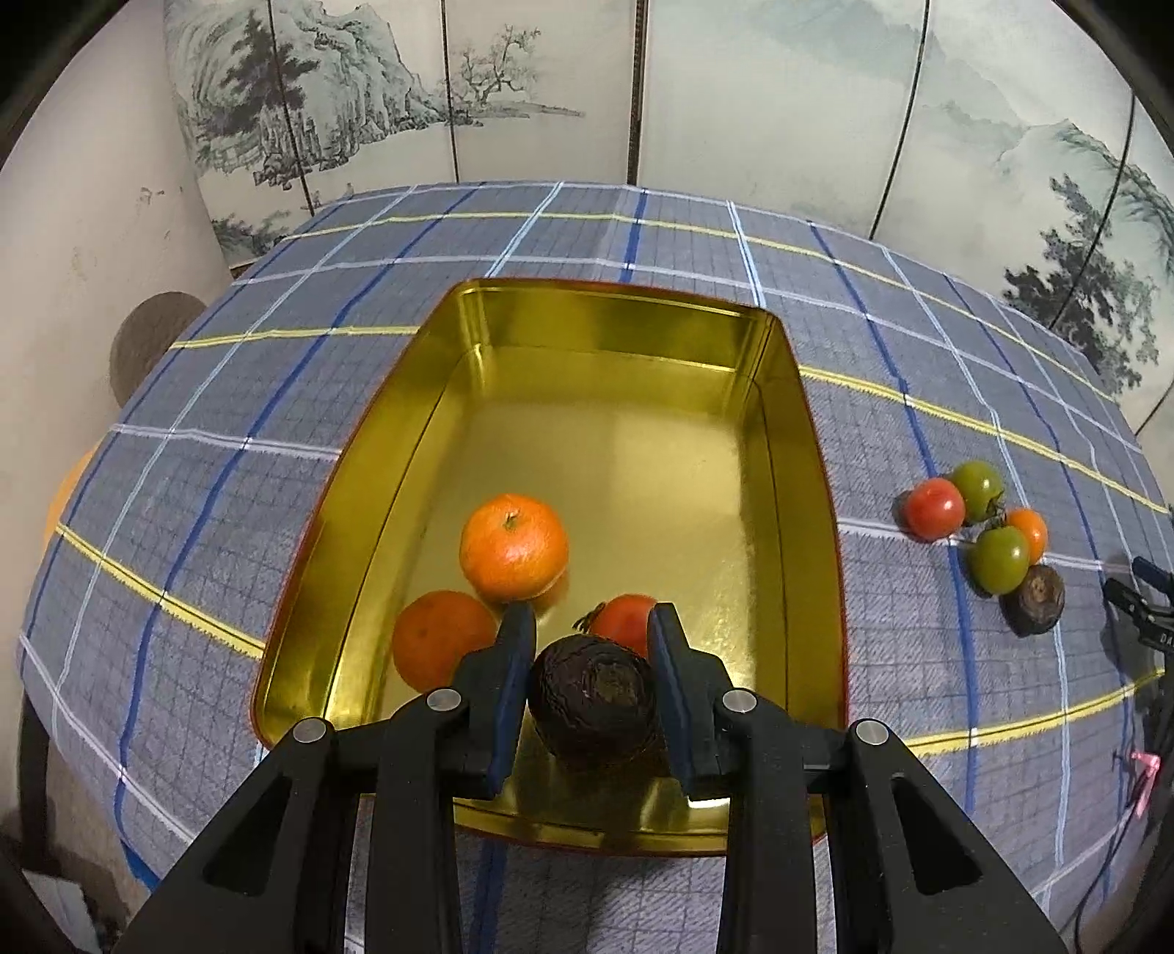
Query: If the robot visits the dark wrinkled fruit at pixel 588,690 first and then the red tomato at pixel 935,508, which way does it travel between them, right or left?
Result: right
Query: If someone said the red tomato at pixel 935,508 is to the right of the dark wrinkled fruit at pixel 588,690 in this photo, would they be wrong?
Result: no
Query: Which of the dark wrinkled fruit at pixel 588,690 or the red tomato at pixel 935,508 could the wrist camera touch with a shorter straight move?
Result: the dark wrinkled fruit
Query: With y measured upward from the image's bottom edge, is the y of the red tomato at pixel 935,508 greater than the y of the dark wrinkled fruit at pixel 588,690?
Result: yes
